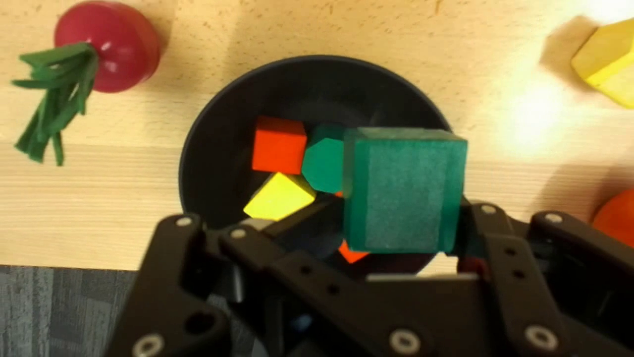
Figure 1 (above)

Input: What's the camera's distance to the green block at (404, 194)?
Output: 12.8 cm.
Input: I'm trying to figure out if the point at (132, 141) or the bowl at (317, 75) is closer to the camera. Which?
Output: The bowl at (317, 75).
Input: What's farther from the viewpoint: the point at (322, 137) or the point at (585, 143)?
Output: The point at (585, 143).
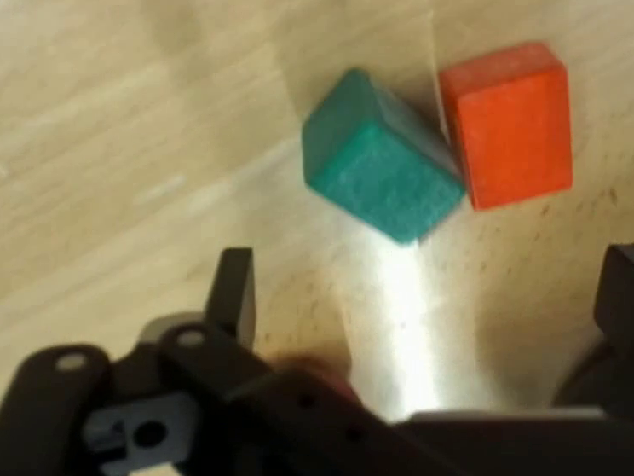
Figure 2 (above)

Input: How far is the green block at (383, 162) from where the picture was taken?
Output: 14.3 cm.
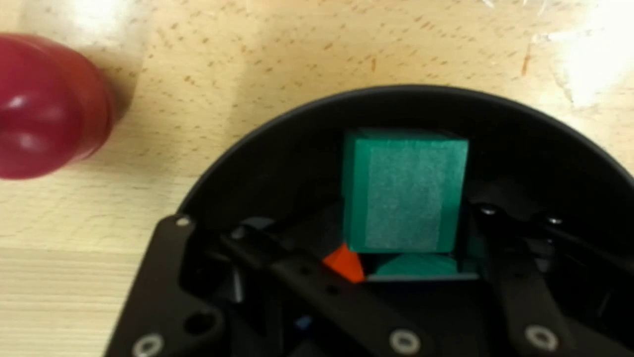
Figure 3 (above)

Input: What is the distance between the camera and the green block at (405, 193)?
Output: 12.8 cm.
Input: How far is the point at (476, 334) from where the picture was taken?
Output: 7.7 cm.
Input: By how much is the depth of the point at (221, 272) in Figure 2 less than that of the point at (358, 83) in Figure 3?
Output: 2.3 cm.
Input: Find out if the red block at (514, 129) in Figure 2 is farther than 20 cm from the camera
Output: No.
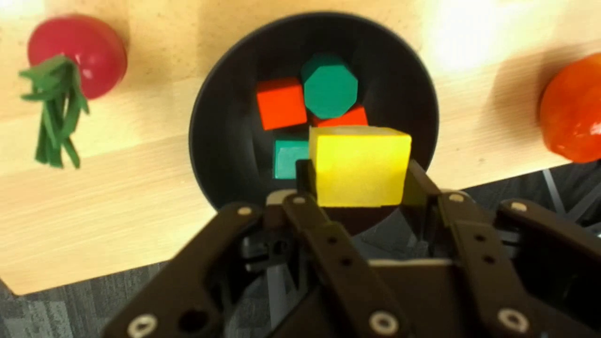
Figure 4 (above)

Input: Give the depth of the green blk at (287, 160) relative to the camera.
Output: 26.8 cm.
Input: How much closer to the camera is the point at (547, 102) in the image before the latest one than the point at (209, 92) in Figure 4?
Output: 4.7 cm.
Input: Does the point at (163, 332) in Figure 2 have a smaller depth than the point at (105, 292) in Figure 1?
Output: Yes.
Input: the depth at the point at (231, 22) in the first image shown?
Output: 23.6 cm.
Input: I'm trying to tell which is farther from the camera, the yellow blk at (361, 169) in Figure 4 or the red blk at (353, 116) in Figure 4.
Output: The red blk.
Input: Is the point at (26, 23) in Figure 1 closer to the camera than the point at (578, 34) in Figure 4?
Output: Yes.
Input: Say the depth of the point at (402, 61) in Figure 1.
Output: 24.4 cm.
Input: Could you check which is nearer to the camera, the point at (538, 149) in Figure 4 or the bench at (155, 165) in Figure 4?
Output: The bench at (155, 165) in Figure 4.
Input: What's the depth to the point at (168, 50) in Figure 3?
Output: 15.7 cm.
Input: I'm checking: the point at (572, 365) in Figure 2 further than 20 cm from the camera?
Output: Yes.
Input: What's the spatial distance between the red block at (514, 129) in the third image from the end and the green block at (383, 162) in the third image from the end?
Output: 3.6 cm.
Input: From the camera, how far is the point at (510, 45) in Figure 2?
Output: 16.4 cm.
